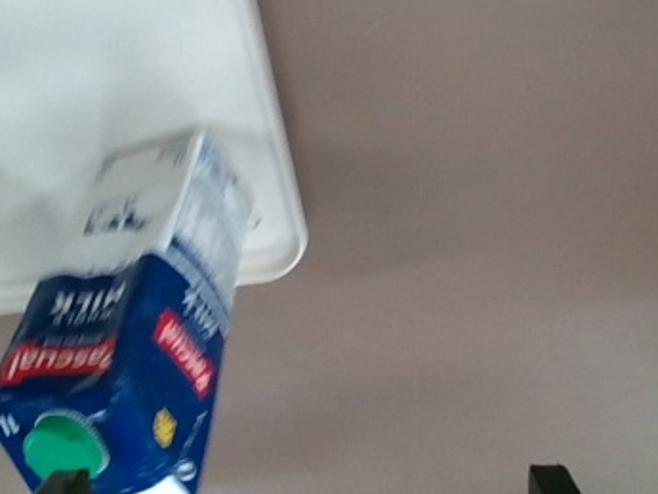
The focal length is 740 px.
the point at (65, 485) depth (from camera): 14.3 cm
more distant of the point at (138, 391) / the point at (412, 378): the point at (412, 378)
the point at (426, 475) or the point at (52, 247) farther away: the point at (426, 475)
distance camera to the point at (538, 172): 45.6 cm
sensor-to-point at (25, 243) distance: 50.3 cm
